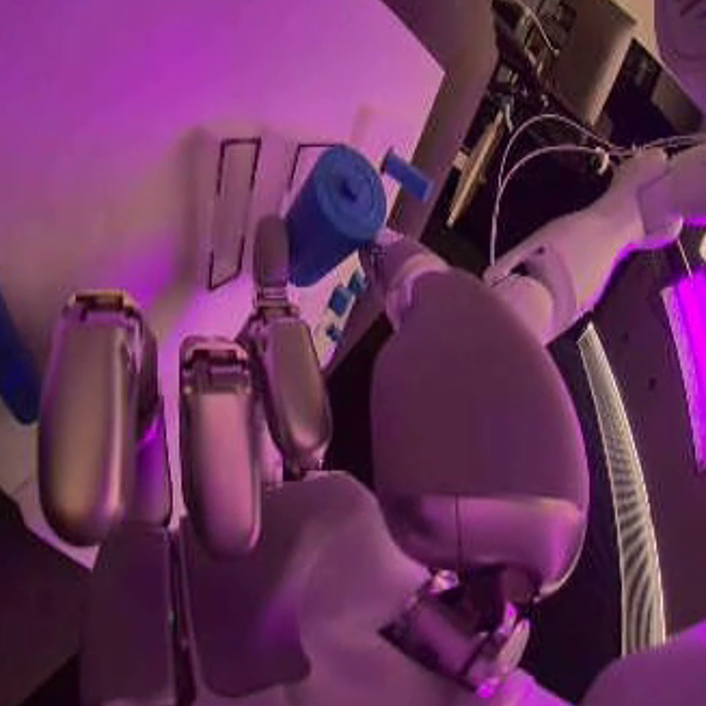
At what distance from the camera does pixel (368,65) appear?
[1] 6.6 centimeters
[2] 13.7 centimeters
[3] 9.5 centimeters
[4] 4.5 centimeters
2
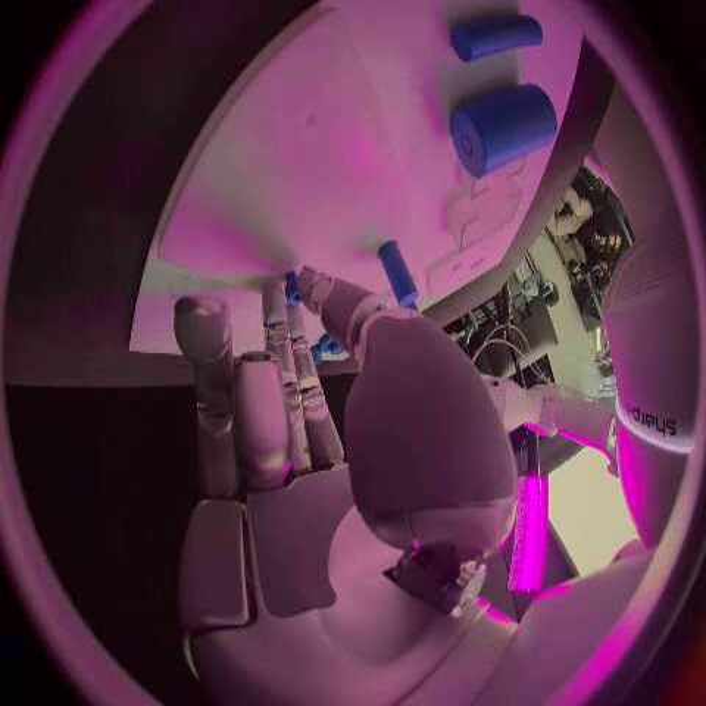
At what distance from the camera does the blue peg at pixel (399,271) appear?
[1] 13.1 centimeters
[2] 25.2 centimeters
1
